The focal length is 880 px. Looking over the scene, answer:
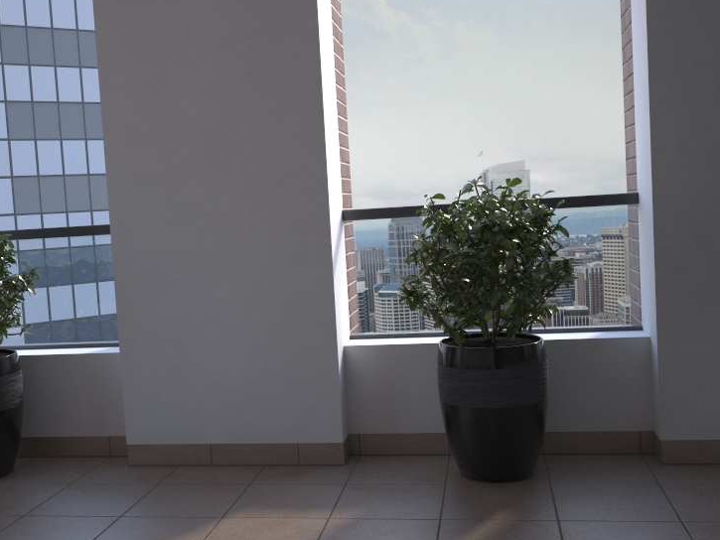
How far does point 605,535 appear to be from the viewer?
9.52 ft

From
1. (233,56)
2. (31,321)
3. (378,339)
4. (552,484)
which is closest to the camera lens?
(552,484)

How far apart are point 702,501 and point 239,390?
189 cm

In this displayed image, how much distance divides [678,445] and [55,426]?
2.80 meters

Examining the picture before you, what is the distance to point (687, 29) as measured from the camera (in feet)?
11.4

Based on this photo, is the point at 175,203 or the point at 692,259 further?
the point at 175,203

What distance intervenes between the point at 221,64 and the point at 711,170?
204 cm

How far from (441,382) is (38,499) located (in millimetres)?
1709

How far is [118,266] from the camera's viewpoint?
3896 millimetres

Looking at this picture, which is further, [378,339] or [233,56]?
[378,339]

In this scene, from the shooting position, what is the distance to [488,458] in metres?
3.45

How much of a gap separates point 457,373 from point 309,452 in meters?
0.82

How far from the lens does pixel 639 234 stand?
3907mm

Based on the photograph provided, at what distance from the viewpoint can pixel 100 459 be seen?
4.10 metres

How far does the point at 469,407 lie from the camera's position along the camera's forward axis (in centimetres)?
342

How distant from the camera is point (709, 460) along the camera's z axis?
3.60m

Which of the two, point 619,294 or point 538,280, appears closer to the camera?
point 538,280

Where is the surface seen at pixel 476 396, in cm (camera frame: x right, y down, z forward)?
(44, 49, 340)

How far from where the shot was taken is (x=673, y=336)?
3584 mm

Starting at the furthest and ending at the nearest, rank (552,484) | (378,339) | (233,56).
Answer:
(378,339) → (233,56) → (552,484)

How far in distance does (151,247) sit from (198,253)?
218mm

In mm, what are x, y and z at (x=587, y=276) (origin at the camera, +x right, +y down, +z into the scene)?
(1004, 29, 3952)

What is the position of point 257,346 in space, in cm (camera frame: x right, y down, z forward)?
(-45, 34, 383)
